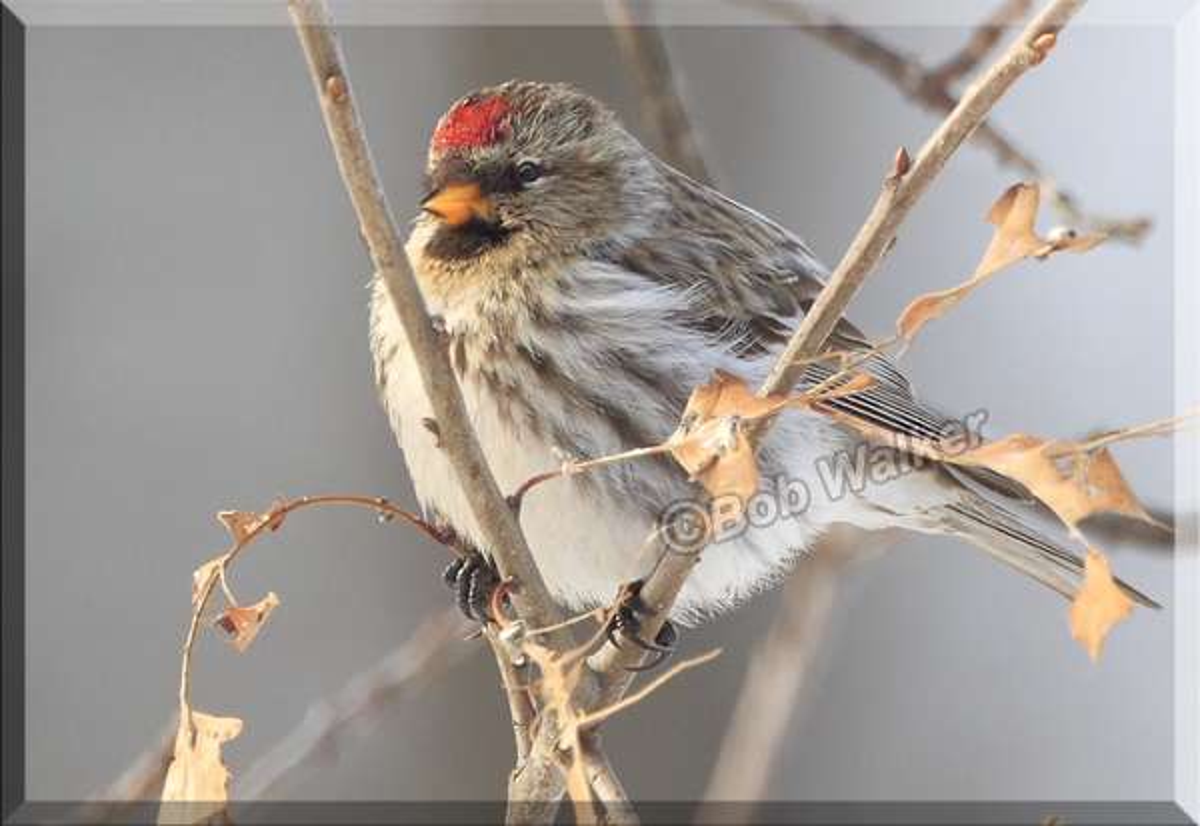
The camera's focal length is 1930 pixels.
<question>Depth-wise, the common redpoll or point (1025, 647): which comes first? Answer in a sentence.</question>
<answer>Of the two, the common redpoll and point (1025, 647), the one nearest the camera is the common redpoll.</answer>
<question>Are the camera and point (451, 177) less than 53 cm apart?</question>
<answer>Yep.</answer>
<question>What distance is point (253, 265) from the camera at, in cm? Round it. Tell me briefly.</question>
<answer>From the lens, point (253, 265) is about 30 cm away.</answer>
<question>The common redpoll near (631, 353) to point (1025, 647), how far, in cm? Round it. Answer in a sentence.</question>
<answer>Point (1025, 647) lies at a distance from the common redpoll near (631, 353) of about 9 cm.</answer>
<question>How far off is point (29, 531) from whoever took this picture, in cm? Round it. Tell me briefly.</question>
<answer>In camera coordinates, point (29, 531) has a depth of 29 cm.</answer>
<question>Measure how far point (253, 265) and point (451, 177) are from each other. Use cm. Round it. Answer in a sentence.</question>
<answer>Taking depth into account, point (253, 265) and point (451, 177) are 5 cm apart.</answer>
